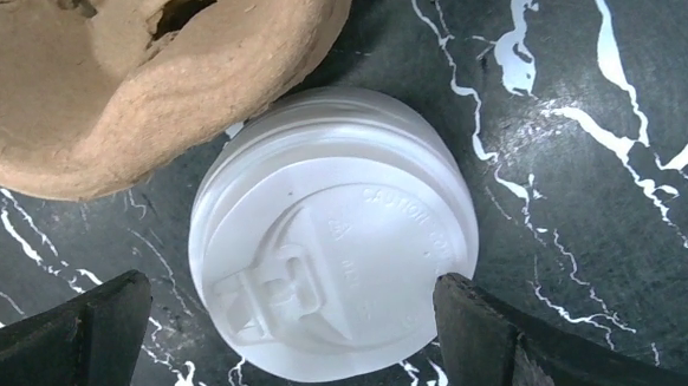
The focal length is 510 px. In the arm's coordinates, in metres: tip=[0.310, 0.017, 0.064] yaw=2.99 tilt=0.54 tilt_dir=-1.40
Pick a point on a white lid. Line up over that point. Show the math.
White lid: pixel (333, 222)
Spot straight below the gripper: (288, 282)
Error right in the picture ≈ 0.014 m
Error up in the picture ≈ 0.020 m
Picture right, in the arm's axes = (cos(yaw), sin(yaw)) = (cos(2.99), sin(2.99)) = (-0.989, 0.151)
Picture up, in the arm's axes = (-sin(yaw), cos(yaw)) = (-0.151, -0.989)
Move = error right × picture right + error up × picture up = 0.014 × (-0.989, 0.151) + 0.020 × (-0.151, -0.989) = (-0.017, -0.018) m
Target = tip + move = (0.310, 0.017) + (-0.017, -0.018) = (0.293, -0.001) m
Distance to move = √((-0.017)² + (-0.018)²) = 0.025 m
Lined up already (within 0.02 m)? 0.025 ≥ 0.02, so no
